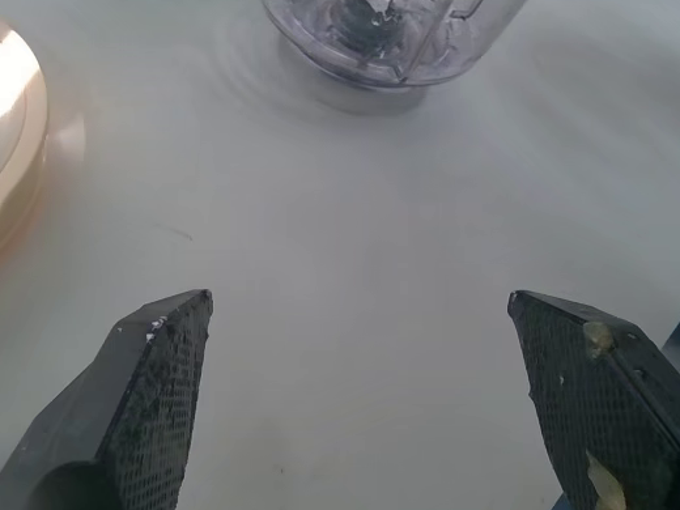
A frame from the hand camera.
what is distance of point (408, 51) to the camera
8.7 inches.
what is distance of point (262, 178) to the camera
7.7 inches.
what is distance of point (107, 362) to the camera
2.6 inches.
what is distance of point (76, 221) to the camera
6.5 inches.
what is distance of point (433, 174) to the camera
8.7 inches.
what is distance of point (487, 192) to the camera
8.8 inches.
